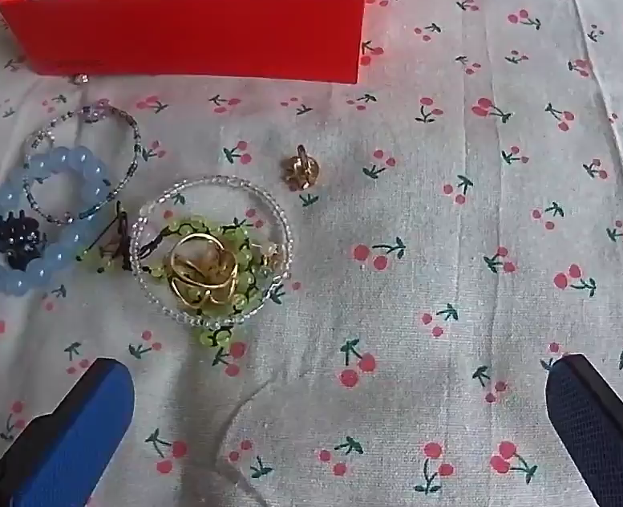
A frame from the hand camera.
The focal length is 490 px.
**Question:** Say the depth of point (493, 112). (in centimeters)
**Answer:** Roughly 20.8cm

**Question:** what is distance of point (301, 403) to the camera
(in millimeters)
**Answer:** Roughly 164mm

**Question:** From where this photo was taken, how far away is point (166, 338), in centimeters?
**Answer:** Roughly 17.8cm

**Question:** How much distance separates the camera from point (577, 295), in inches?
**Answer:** Roughly 6.8in

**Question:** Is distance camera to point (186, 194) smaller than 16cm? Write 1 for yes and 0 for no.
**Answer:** 0

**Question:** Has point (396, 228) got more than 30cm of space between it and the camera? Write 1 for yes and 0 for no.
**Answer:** 0

